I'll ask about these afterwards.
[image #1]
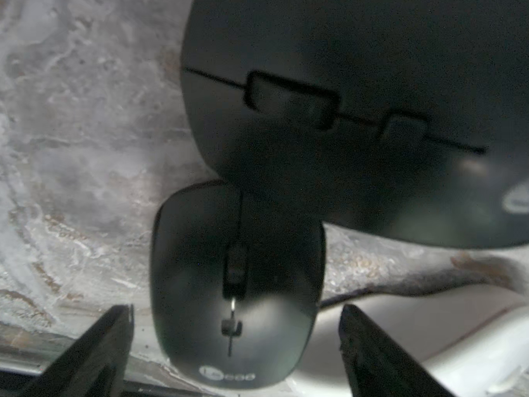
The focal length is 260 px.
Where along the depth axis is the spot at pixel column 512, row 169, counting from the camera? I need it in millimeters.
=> 48
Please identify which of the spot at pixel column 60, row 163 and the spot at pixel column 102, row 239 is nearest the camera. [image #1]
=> spot at pixel column 60, row 163
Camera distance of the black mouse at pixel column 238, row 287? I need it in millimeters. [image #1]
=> 79
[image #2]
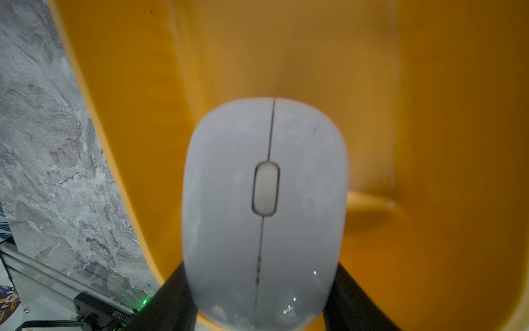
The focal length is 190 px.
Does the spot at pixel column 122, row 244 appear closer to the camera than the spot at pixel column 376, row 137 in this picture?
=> No
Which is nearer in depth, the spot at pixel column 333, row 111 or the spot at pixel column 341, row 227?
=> spot at pixel column 341, row 227
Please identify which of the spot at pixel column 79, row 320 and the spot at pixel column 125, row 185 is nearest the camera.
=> spot at pixel column 125, row 185
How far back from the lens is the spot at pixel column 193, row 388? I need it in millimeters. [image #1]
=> 193
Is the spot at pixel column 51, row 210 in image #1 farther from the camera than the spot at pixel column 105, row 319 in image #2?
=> No
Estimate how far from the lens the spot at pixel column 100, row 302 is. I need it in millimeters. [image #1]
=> 132
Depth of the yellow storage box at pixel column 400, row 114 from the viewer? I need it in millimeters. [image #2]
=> 107
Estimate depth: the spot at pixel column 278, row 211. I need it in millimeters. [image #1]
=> 73
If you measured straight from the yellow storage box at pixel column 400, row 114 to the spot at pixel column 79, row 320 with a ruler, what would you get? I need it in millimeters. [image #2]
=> 484
